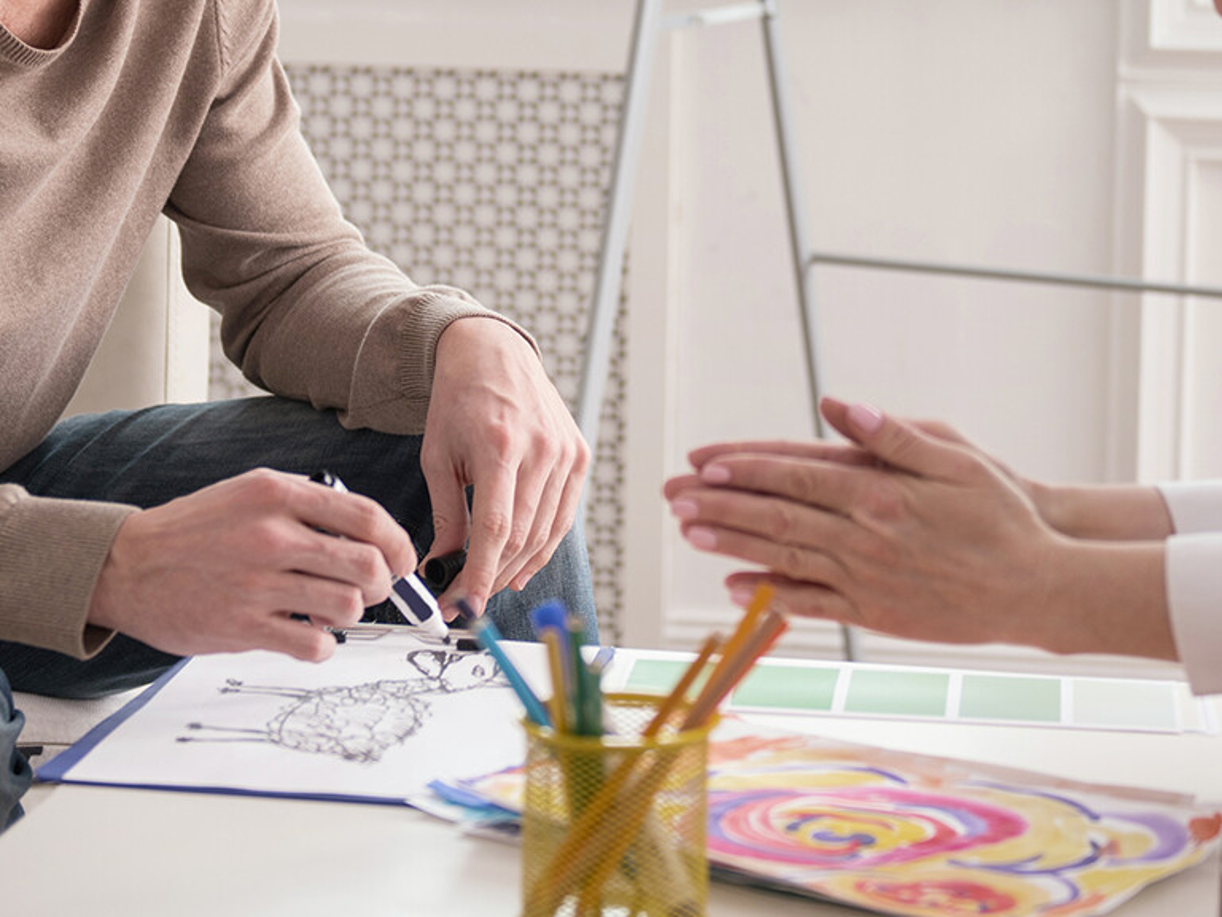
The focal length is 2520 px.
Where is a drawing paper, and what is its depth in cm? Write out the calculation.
Location: (311, 725)
Opposite edges: (46, 769), (514, 702)
Size in the image = sqrt((514 - 46)^2 + (769 - 702)^2) = 473 px
Actual size ≈ 20.0 cm
Distance = focal length * actual size / size in the image = 2520 * 20.0 / 473 = 106.6 cm
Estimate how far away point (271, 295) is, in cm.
139.4
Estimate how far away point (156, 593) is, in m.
1.000
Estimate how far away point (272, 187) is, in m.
1.394
